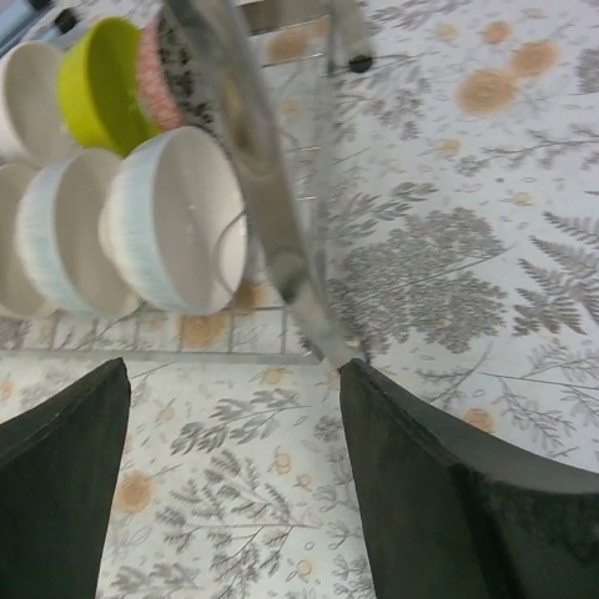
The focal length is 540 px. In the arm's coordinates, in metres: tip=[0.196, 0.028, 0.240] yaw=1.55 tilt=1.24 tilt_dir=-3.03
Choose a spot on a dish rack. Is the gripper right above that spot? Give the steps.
Dish rack: pixel (276, 327)
Spot straight below the gripper: (366, 443)
Offset right in the picture ≈ -0.060 m
Offset up in the picture ≈ 0.088 m
Picture right, in the arm's axes = (cos(yaw), sin(yaw)) = (cos(1.55), sin(1.55)) = (0.021, 1.000)
Picture up, in the arm's axes = (-sin(yaw), cos(yaw)) = (-1.000, 0.021)
Move = offset right * picture right + offset up * picture up = -0.060 * (0.021, 1.000) + 0.088 * (-1.000, 0.021) = (-0.089, -0.058) m
Target = tip + move = (0.196, 0.028) + (-0.089, -0.058) = (0.107, -0.030) m
Length of the move = sqrt((-0.089)^2 + (-0.058)^2) = 0.106 m
Lined up (within 0.02 m)? 0.106 >= 0.02, so no
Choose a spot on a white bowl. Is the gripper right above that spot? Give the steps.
White bowl: pixel (174, 221)
Spot straight below the gripper: (366, 443)
Offset right in the picture ≈ -0.084 m
Offset up in the picture ≈ 0.120 m
Picture right, in the arm's axes = (cos(yaw), sin(yaw)) = (cos(1.55), sin(1.55)) = (0.021, 1.000)
Picture up, in the arm's axes = (-sin(yaw), cos(yaw)) = (-1.000, 0.021)
Move = offset right * picture right + offset up * picture up = -0.084 * (0.021, 1.000) + 0.120 * (-1.000, 0.021) = (-0.122, -0.081) m
Target = tip + move = (0.196, 0.028) + (-0.122, -0.081) = (0.074, -0.053) m
Length of the move = sqrt((-0.122)^2 + (-0.081)^2) = 0.146 m
Lined up (within 0.02 m)? 0.146 >= 0.02, so no
